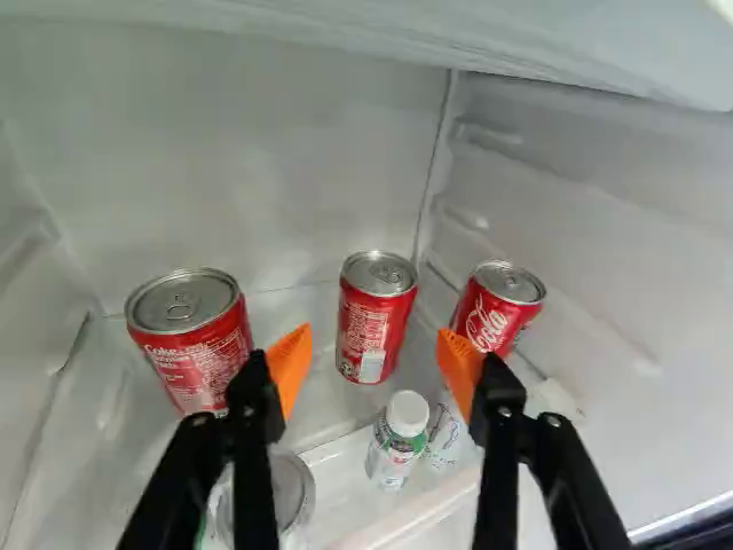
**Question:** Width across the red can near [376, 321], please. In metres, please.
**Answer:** 0.051 meters

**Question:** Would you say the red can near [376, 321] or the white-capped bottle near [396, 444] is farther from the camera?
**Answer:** the white-capped bottle

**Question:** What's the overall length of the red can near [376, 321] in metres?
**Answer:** 0.110 meters

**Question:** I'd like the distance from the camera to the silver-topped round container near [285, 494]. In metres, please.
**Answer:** 0.182 meters

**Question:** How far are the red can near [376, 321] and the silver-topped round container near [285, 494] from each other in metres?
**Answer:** 0.130 meters

